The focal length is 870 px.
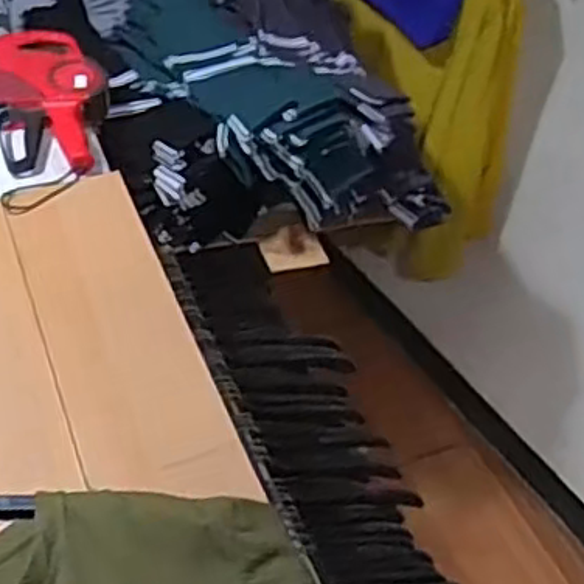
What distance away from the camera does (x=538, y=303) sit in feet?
6.57

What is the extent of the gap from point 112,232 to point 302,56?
0.48 metres

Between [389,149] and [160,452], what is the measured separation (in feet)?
1.85

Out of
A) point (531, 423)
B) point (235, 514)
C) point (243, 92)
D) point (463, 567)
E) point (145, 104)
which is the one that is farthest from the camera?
point (531, 423)

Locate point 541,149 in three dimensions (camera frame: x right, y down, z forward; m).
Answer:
(0.547, -0.316, 1.990)

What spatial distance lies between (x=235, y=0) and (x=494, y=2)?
484 mm

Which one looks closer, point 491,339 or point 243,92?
point 243,92

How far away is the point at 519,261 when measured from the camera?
205.4 centimetres

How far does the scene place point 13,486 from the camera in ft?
2.16

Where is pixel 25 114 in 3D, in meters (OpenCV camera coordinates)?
(-0.295, -0.197, 0.940)

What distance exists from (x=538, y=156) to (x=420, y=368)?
0.55 m

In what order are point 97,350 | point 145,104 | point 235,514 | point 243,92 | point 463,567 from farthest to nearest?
1. point 463,567
2. point 145,104
3. point 243,92
4. point 97,350
5. point 235,514

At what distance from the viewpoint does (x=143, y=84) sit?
108.9cm

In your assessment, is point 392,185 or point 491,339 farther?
point 491,339

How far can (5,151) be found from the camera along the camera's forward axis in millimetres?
924

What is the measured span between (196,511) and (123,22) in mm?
752

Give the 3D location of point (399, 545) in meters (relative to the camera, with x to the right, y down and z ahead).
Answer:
(0.122, 0.292, 1.036)

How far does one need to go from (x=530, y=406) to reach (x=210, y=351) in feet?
4.15

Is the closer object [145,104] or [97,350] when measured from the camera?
[97,350]

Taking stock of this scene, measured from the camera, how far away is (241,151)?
0.97 m

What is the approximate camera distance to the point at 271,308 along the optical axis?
131.0 cm

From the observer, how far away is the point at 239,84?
98.0 centimetres

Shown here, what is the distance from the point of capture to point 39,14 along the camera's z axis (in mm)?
1110
